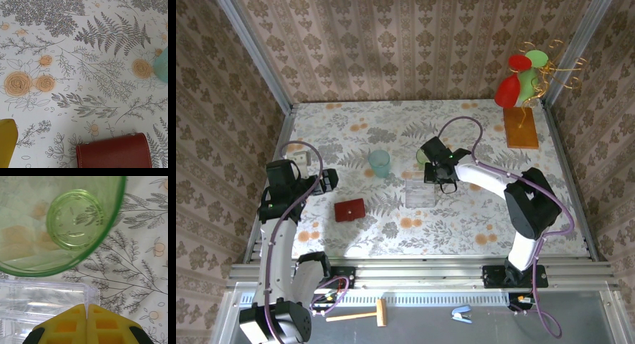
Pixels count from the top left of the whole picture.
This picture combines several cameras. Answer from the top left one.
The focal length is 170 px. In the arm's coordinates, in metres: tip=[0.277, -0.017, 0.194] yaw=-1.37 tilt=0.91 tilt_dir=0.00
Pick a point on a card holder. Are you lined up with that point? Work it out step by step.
Card holder: pixel (114, 150)
Spot straight below the gripper: (71, 136)
Offset right in the image ≈ 0.057 m
Offset up in the image ≈ -0.020 m
Image right, in the arm's axes = (cos(yaw), sin(yaw)) = (cos(-1.37), sin(-1.37)) = (0.199, -0.980)
Image up, in the arm's axes = (-sin(yaw), cos(yaw)) = (0.980, 0.199)
Move = offset right × image right + offset up × image up = 0.057 × (0.199, -0.980) + (-0.020) × (0.980, 0.199) = (-0.008, -0.060) m
Goal = tip + move = (0.277, -0.017) + (-0.008, -0.060) = (0.269, -0.077) m
Length of the move = √((-0.008)² + (-0.060)²) = 0.061 m
Lined up (within 0.02 m)? 0.061 ≥ 0.02, so no
